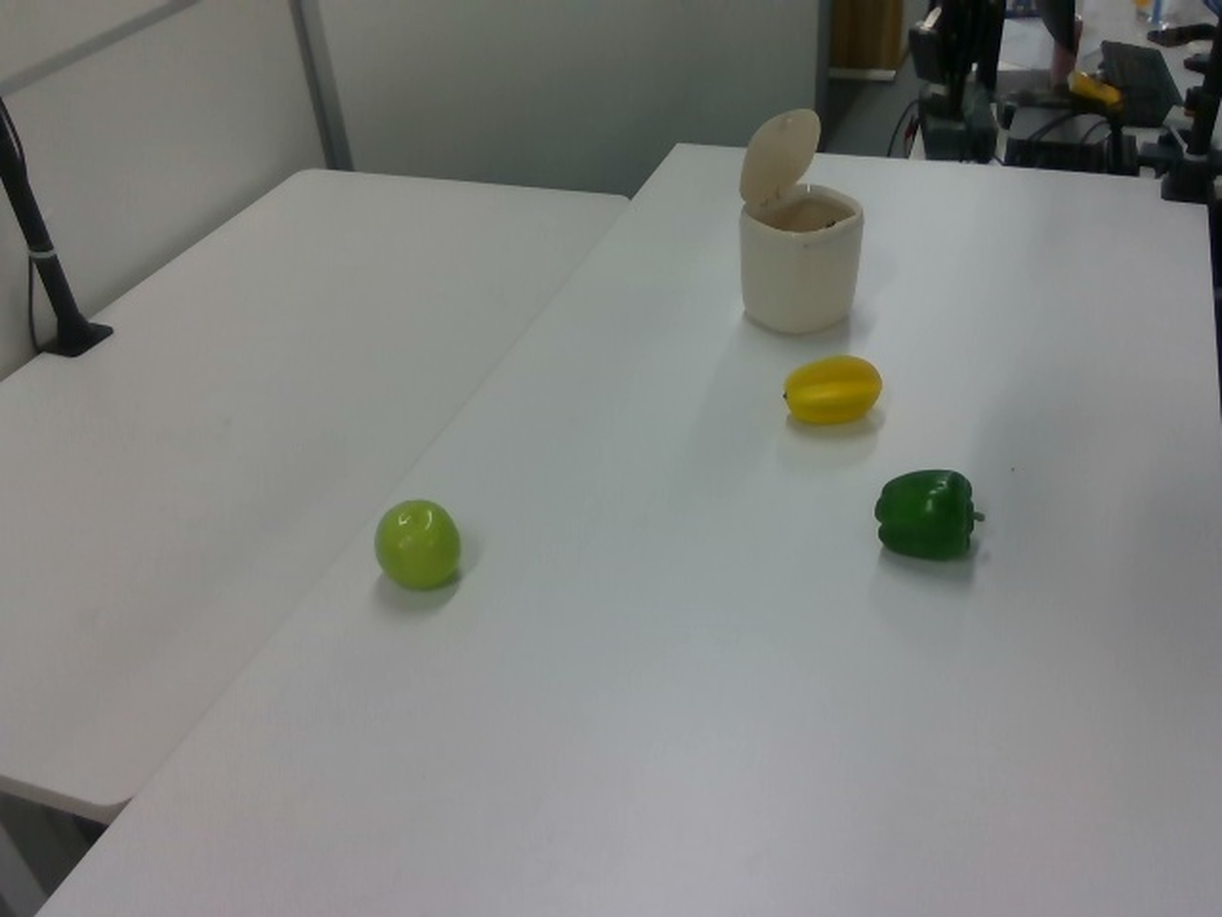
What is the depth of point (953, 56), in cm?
106.5
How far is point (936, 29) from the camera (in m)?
1.039
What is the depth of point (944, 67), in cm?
106.0
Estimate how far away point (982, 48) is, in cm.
110.0
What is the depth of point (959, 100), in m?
1.109
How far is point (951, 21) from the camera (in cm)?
104.1
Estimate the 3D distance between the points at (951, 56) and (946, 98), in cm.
4.2
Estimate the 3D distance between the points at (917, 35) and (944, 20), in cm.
2.8
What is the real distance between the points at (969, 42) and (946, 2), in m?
0.064
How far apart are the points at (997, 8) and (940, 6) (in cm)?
9.4
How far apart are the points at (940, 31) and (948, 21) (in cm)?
1.5
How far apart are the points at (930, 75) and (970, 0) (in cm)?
7.1
